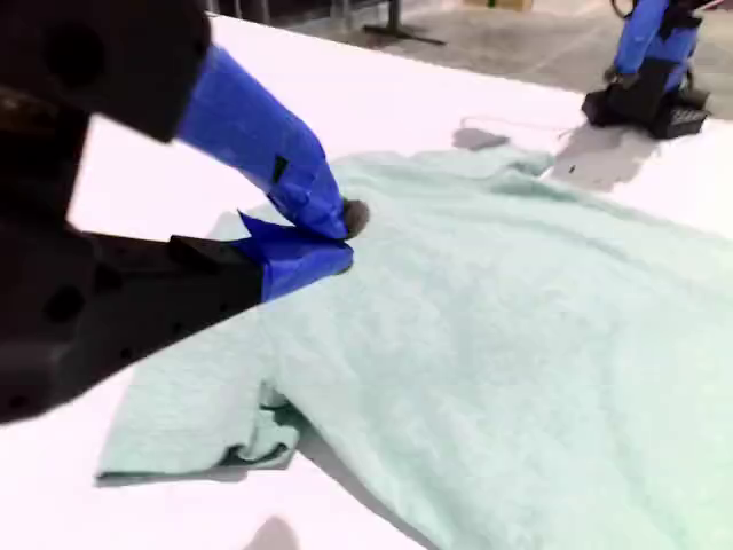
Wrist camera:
point (x=514, y=291) camera distance = 21cm
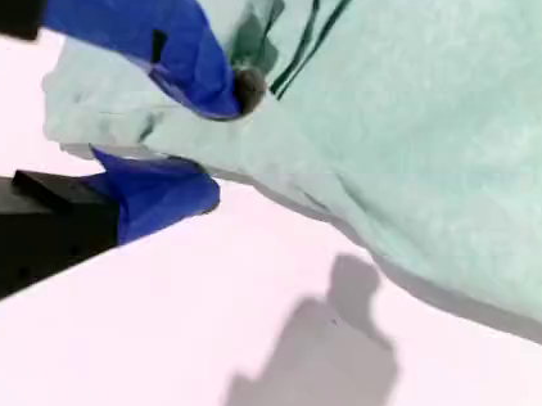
point (x=257, y=370) camera distance = 17cm
